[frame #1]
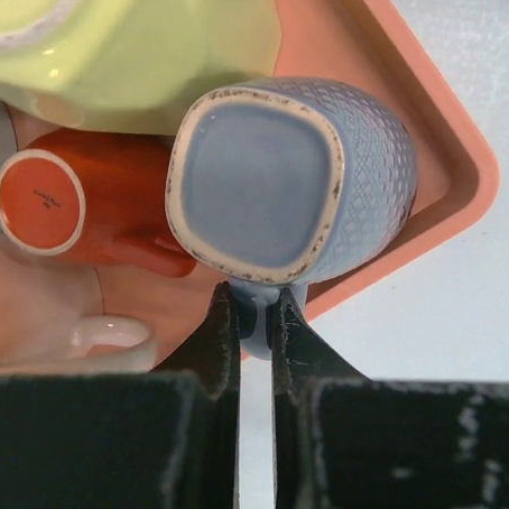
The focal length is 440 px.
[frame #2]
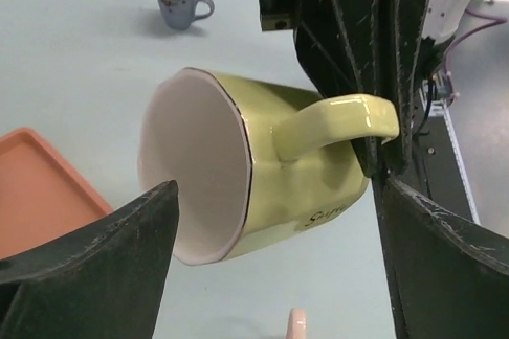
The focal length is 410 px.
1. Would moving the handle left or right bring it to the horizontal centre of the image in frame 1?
Right
